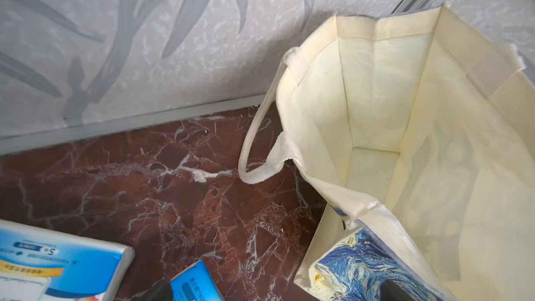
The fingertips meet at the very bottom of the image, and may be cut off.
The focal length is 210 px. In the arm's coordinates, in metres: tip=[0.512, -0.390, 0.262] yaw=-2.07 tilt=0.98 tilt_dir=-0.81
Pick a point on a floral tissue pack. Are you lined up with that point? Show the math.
Floral tissue pack: at (53, 275)
Going straight down, the gripper lands at: (215, 285)
Gap right in the picture ~ -0.146 m
Gap up in the picture ~ 0.009 m
Picture right, in the arm's axes = (cos(yaw), sin(yaw)) = (cos(-2.07), sin(-2.07)) = (-0.479, -0.878)
Picture up, in the arm's axes = (-sin(yaw), cos(yaw)) = (0.878, -0.479)
Move = gap right * picture right + gap up * picture up = -0.146 * (-0.479, -0.878) + 0.009 * (0.878, -0.479) = (0.078, 0.124) m
Goal = tip + move = (0.512, -0.390) + (0.078, 0.124) = (0.590, -0.266) m
Distance to move = sqrt(0.078**2 + 0.124**2) = 0.146 m
Lined up (within 0.02 m)? 0.146 >= 0.02, so no
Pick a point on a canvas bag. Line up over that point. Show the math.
Canvas bag: at (423, 135)
Going straight down, the gripper lands at: (215, 285)
Gap right in the picture ~ 0.300 m
Gap up in the picture ~ 0.209 m
Picture right, in the arm's axes = (cos(yaw), sin(yaw)) = (cos(-2.07), sin(-2.07)) = (-0.479, -0.878)
Picture up, in the arm's axes = (-sin(yaw), cos(yaw)) = (0.878, -0.479)
Move = gap right * picture right + gap up * picture up = 0.300 * (-0.479, -0.878) + 0.209 * (0.878, -0.479) = (0.040, -0.364) m
Goal = tip + move = (0.512, -0.390) + (0.040, -0.364) = (0.552, -0.754) m
Distance to move = sqrt(0.040**2 + (-0.364)**2) = 0.366 m
Already lined up (within 0.02 m)? 0.366 >= 0.02, so no
